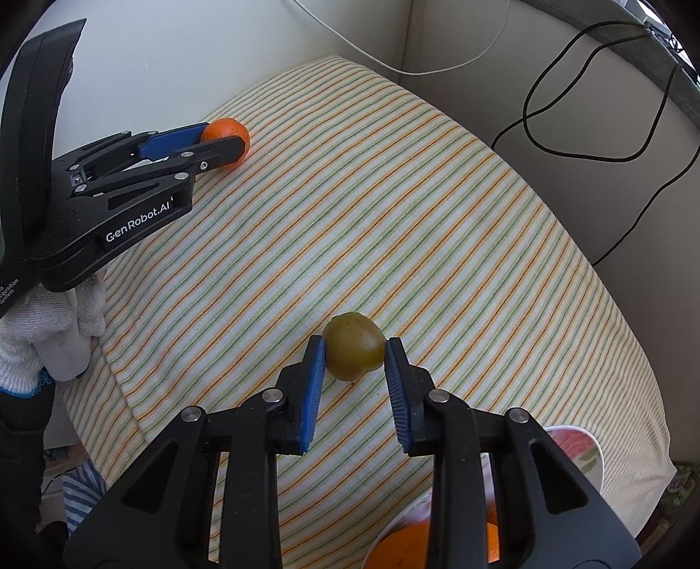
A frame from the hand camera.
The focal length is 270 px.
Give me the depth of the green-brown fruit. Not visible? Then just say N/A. Approx. 11.8 cm
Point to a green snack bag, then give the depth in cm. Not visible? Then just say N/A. N/A
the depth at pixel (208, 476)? Approx. 5.3 cm
